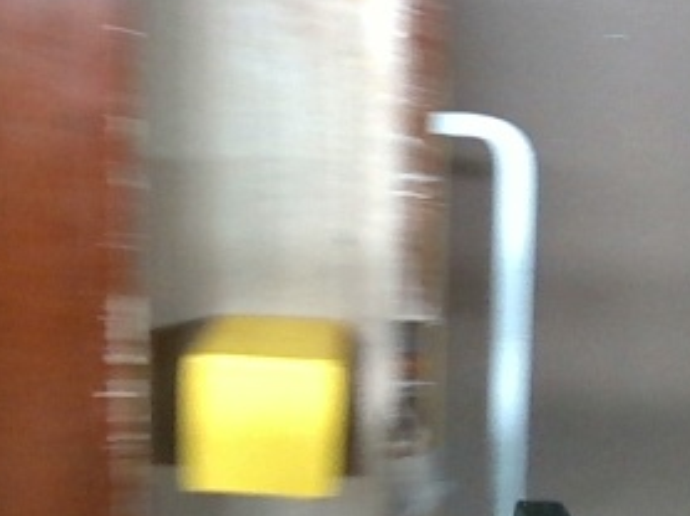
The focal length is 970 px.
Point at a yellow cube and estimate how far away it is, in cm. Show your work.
Position in the image: (266, 383)
Endpoints: (259, 495), (268, 319)
Apparent span = sqrt((268 - 259)**2 + (495 - 319)**2) = 176 px
Physical span ~ 5.8 cm
Depth = focal length * physical span / apparent span = 970 * 5.8 / 176 = 32.0 cm
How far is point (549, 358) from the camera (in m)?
0.48
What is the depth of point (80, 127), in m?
0.28
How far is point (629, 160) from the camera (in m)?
0.46
